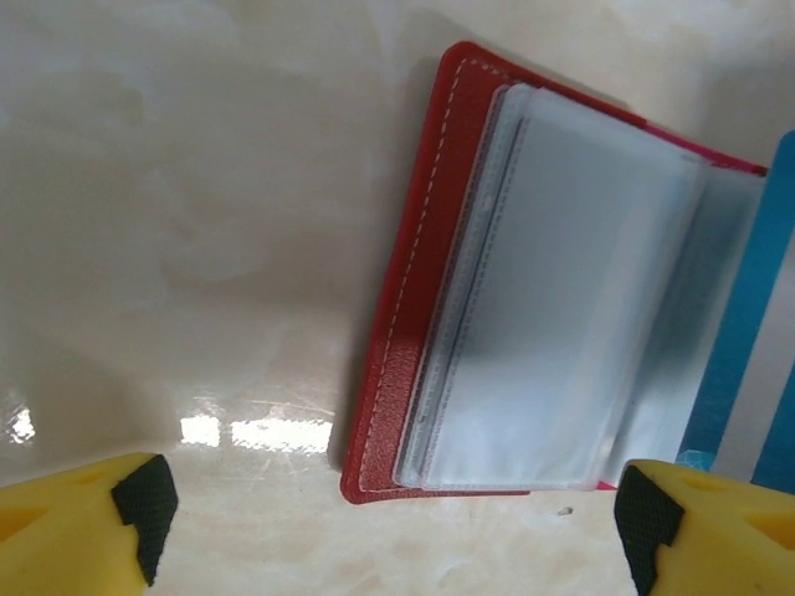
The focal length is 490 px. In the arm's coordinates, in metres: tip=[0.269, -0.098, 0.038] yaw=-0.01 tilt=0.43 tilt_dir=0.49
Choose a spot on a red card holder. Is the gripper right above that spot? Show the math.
Red card holder: at (405, 347)
Going straight down, the gripper lands at: (362, 433)
Offset right in the image ≈ 0.011 m
Offset up in the image ≈ 0.019 m
Image right, in the arm's axes = (cos(yaw), sin(yaw)) = (cos(-0.01), sin(-0.01)) = (1.000, -0.010)
Image up, in the arm's axes = (-sin(yaw), cos(yaw)) = (0.010, 1.000)
Move = offset right · image right + offset up · image up = 0.011 · (1.000, -0.010) + 0.019 · (0.010, 1.000) = (0.011, 0.019) m
Target = tip + move = (0.269, -0.098) + (0.011, 0.019) = (0.280, -0.079) m
Distance to move = √(0.011² + 0.019²) = 0.022 m
Lined up (within 0.02 m)? 0.022 ≥ 0.02, so no
